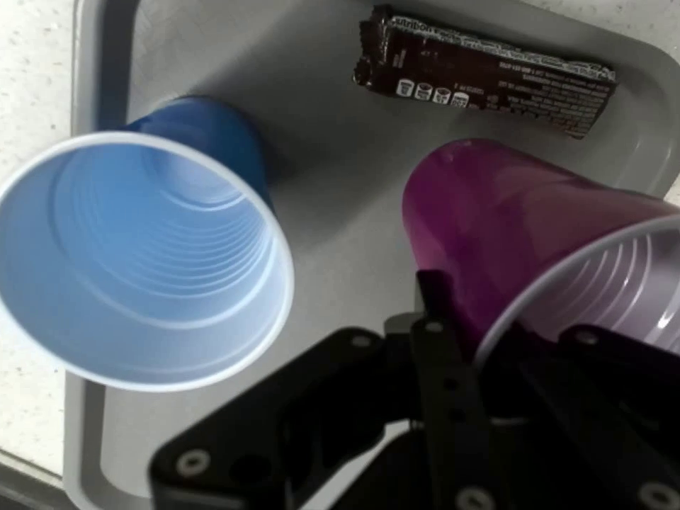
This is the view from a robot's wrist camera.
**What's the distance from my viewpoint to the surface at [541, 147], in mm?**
Approximately 277 mm

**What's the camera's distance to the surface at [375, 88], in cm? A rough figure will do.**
Approximately 24 cm

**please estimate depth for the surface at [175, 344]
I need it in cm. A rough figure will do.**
Approximately 20 cm

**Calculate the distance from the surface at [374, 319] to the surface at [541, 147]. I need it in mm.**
Approximately 141 mm

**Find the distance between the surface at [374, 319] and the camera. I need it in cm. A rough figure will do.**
Approximately 33 cm

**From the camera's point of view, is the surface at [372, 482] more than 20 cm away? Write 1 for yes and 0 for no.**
0

